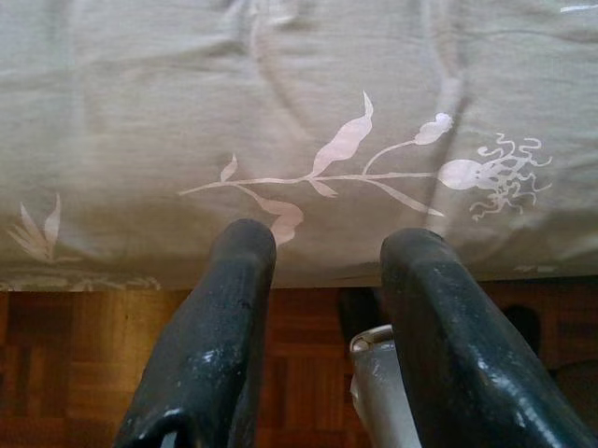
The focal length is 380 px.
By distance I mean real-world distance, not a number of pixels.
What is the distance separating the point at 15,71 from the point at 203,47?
0.484ft

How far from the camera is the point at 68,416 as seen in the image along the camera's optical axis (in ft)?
2.39

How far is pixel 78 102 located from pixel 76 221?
9.0 centimetres

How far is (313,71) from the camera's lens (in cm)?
26.5

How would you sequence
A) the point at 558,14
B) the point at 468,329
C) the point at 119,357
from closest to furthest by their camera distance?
the point at 468,329
the point at 558,14
the point at 119,357

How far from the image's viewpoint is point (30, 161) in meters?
0.28

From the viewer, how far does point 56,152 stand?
0.905 feet

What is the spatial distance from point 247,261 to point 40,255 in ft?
0.98

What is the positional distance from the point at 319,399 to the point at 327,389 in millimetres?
27

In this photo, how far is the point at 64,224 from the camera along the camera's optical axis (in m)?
0.28

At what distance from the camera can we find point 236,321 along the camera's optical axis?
2.39 inches

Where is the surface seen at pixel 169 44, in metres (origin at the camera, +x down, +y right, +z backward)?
(-0.133, -0.099, -0.274)

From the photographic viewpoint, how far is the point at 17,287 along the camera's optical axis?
342 mm

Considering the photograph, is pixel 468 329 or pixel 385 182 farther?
pixel 385 182

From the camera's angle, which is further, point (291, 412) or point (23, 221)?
point (291, 412)

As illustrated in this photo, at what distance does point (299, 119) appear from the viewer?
0.26 metres

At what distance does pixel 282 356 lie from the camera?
72.3 centimetres

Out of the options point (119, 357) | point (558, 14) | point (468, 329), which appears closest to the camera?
point (468, 329)

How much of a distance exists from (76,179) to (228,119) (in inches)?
4.82

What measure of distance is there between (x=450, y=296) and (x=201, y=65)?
261 millimetres

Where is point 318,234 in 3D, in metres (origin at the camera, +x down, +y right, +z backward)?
(0.007, 0.011, -0.275)

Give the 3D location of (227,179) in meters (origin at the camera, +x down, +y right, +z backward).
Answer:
(-0.032, -0.054, -0.267)

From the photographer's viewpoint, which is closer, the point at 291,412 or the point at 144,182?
the point at 144,182
